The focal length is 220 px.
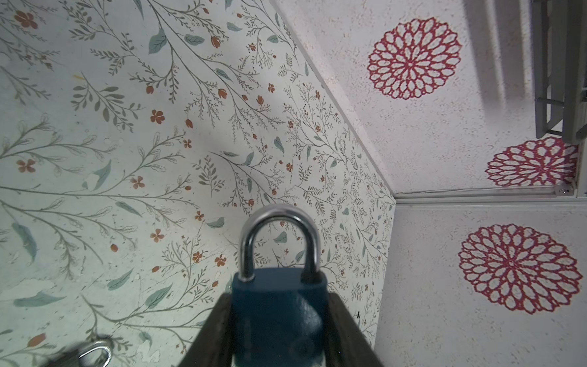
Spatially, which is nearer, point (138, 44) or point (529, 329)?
point (138, 44)

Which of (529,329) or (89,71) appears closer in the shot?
(89,71)

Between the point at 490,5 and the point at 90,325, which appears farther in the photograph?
the point at 490,5

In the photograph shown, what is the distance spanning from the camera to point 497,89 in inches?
18.64

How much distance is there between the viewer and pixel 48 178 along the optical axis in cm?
19.2

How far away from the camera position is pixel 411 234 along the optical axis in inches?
30.50

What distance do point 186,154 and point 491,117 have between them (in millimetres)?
639

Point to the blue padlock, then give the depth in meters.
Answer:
(278, 320), 0.081 meters

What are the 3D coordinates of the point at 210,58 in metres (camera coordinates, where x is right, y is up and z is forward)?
(-0.127, 0.178, 0.323)

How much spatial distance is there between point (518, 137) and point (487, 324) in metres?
0.414

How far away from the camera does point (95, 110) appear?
8.67 inches

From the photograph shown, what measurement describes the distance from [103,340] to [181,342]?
83 mm

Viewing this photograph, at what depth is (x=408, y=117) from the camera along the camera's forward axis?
59.3 cm

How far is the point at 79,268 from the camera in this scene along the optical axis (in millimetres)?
205

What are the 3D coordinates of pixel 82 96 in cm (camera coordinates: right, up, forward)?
(-21.9, 8.5, 21.3)

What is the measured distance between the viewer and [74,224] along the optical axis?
0.203 metres

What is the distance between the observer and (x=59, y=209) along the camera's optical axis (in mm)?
196

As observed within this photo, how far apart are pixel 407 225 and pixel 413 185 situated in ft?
0.431
